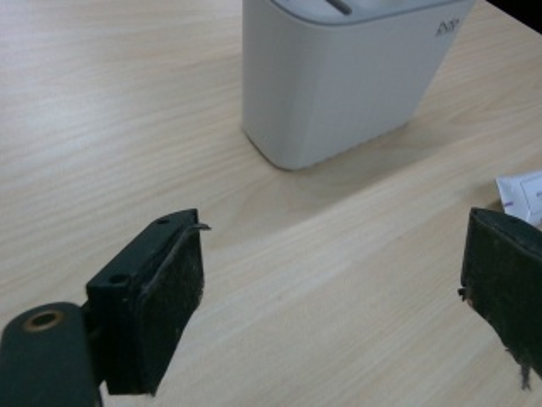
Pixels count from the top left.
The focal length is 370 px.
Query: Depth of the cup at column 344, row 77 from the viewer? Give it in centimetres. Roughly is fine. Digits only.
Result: 20
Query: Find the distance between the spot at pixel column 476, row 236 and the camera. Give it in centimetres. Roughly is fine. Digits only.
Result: 8
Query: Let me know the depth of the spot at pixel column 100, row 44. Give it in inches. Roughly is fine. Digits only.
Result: 13
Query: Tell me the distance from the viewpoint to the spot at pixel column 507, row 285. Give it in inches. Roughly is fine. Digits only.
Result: 3
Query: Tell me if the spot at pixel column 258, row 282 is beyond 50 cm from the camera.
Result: No
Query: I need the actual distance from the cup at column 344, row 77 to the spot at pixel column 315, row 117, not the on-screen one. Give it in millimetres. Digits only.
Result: 30
